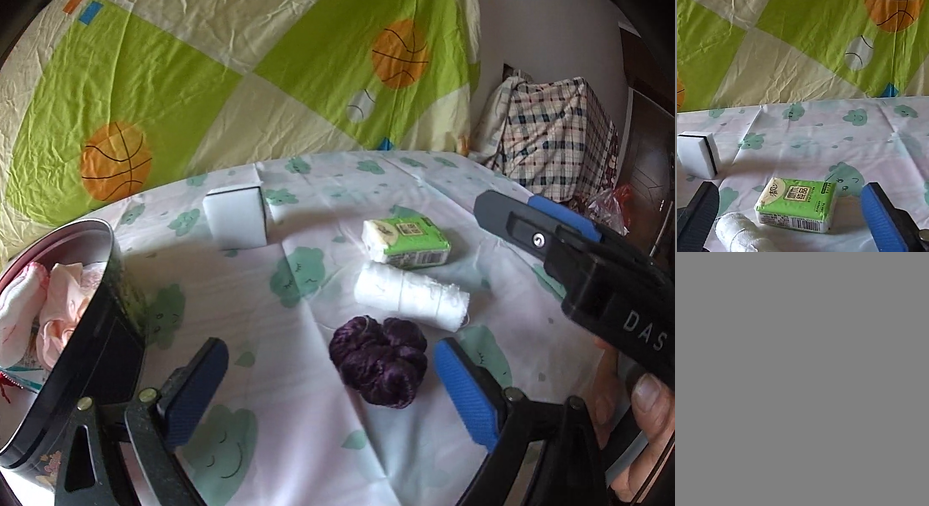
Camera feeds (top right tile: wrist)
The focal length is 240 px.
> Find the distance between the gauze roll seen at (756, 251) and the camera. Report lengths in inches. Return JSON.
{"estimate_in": 6.1}
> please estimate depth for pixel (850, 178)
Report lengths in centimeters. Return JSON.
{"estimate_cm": 26.9}
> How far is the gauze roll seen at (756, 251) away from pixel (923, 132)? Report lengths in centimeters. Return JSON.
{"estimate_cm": 29.7}
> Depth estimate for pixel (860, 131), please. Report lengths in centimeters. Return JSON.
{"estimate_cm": 36.8}
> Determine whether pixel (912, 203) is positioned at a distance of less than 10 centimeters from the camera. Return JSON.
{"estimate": false}
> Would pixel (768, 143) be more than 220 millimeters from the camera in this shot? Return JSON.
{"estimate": true}
